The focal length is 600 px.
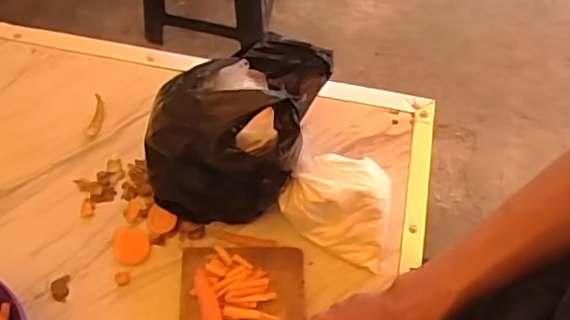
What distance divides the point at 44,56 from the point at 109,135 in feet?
0.470

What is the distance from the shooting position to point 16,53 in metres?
0.767

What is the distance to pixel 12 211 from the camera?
2.262 ft

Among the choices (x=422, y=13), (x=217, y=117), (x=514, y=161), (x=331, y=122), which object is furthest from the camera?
(x=422, y=13)

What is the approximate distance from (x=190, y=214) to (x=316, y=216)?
139 mm

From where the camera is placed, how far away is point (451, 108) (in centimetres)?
161.0

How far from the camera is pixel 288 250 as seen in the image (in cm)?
67.5

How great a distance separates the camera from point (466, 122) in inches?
62.76

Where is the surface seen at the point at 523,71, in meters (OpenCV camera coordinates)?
(0.661, -0.245, 1.671)

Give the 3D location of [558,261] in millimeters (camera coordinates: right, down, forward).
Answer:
(196, 73, 432)

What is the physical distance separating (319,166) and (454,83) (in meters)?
1.089

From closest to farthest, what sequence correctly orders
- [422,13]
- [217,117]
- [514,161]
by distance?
[217,117], [514,161], [422,13]

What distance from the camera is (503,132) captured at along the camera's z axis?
1.592 meters

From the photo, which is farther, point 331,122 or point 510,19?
point 510,19

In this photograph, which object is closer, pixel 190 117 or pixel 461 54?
pixel 190 117

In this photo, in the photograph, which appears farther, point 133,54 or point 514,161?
point 514,161

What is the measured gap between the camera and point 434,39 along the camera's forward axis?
66.86 inches

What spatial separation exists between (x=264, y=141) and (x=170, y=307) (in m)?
0.210

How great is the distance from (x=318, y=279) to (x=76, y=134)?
33.6cm

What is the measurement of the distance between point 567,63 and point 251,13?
35.46 inches

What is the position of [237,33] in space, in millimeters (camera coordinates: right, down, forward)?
(-122, -323, 1535)

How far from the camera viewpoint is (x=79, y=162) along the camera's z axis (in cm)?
71.6

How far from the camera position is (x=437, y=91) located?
5.351ft
